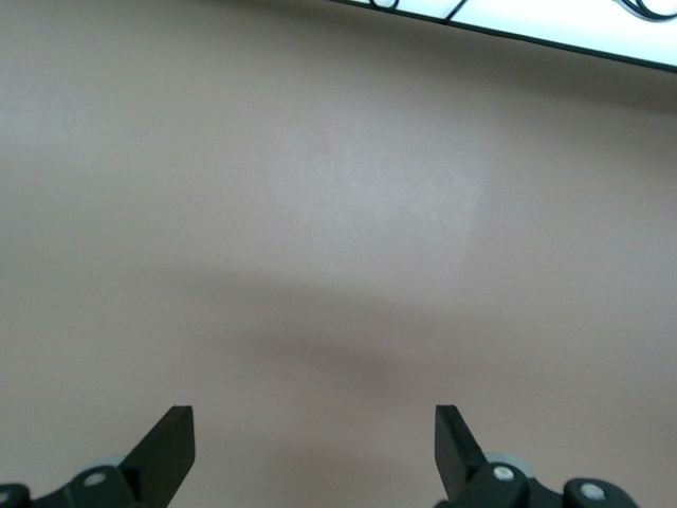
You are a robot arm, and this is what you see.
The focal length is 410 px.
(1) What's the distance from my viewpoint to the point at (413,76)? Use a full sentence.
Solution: In camera coordinates, the point at (413,76) has a depth of 0.527m.
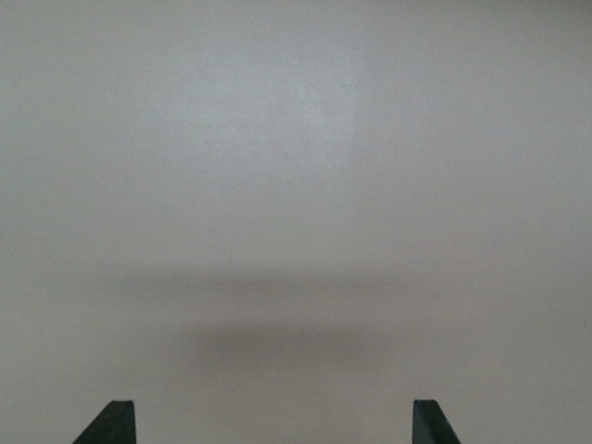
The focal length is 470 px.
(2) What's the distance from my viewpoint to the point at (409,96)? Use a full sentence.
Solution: In camera coordinates, the point at (409,96) has a depth of 0.574m.
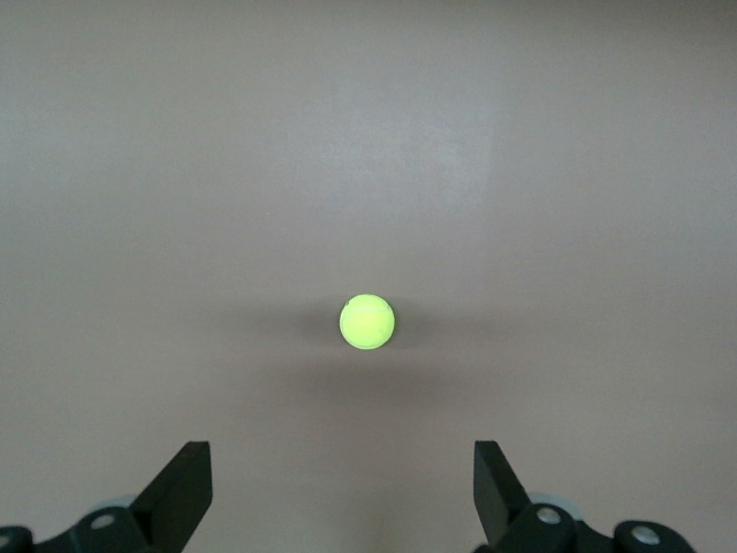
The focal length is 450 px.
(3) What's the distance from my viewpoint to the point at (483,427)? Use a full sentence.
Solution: In camera coordinates, the point at (483,427) has a depth of 0.582m.
